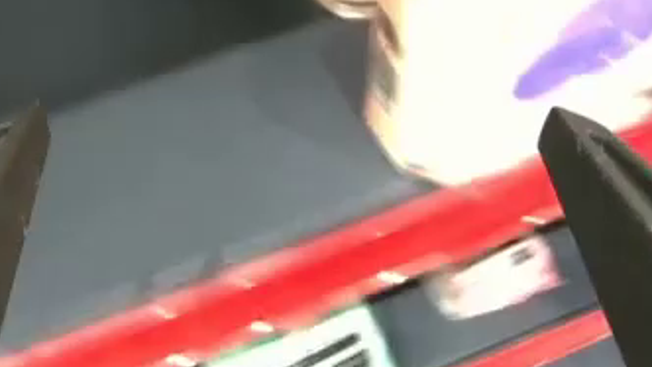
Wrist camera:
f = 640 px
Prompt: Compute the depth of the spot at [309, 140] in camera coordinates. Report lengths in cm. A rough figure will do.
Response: 35 cm

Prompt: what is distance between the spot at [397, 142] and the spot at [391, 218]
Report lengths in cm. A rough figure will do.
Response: 4 cm

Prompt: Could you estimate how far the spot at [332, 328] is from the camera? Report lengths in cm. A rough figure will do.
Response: 64 cm

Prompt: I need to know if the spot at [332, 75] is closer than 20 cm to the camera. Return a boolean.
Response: false

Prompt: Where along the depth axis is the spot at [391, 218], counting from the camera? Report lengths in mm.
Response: 333 mm

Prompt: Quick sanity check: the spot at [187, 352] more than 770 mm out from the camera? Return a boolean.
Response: false

